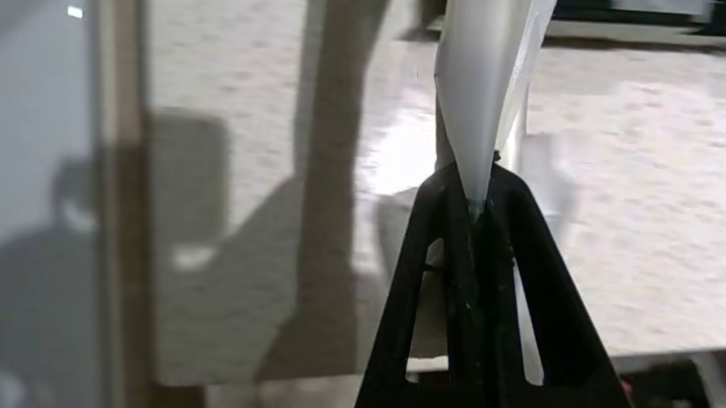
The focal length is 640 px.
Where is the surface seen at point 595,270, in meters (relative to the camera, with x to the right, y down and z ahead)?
(0.095, 0.027, 0.254)

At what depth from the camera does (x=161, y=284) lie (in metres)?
0.245

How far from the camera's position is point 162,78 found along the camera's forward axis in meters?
0.241

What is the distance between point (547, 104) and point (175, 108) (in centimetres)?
14.2

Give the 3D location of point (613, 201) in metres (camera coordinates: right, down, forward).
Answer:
(0.103, -0.002, 0.254)

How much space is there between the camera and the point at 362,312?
9.76 inches

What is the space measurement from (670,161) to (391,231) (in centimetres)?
11.9

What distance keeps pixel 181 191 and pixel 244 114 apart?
37 millimetres

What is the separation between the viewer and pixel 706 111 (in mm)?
256

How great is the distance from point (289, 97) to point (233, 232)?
0.055m

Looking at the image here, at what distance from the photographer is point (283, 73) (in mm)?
243

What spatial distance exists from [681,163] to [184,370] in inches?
8.41

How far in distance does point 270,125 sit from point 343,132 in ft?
0.089

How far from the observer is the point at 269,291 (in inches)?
9.68

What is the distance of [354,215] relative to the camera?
0.811 feet

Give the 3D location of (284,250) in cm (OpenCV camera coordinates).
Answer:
(-2.9, 1.7, 24.6)

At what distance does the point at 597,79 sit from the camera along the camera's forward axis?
0.827ft

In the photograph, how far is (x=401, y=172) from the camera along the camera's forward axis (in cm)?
24.8
